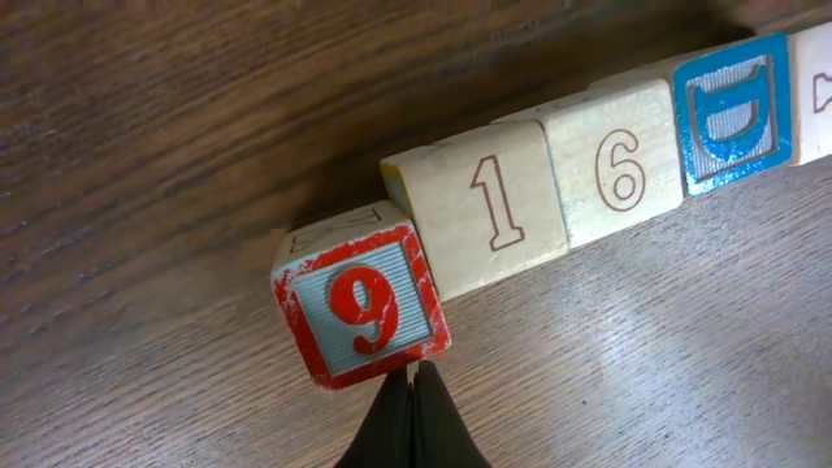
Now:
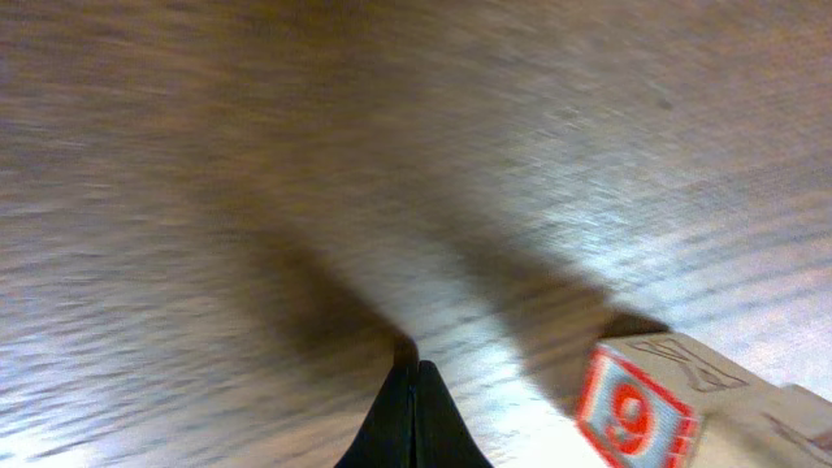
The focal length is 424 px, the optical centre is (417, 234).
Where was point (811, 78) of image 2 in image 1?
out of view
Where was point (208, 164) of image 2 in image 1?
out of view
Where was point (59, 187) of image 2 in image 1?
out of view
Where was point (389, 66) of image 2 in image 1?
out of view
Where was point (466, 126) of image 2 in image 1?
out of view
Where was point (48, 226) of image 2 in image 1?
out of view
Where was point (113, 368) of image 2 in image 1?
out of view
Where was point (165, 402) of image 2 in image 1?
out of view
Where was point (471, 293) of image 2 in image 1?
out of view
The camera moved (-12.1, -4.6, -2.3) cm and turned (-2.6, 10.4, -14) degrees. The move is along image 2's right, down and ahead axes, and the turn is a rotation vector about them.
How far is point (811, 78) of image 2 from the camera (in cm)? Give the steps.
Match in image 1: out of view, so can't triangulate
Depth by eye ≈ 10.8 cm
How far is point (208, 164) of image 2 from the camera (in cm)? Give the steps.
Match in image 1: out of view, so can't triangulate
Depth by eye ≈ 7.0 cm
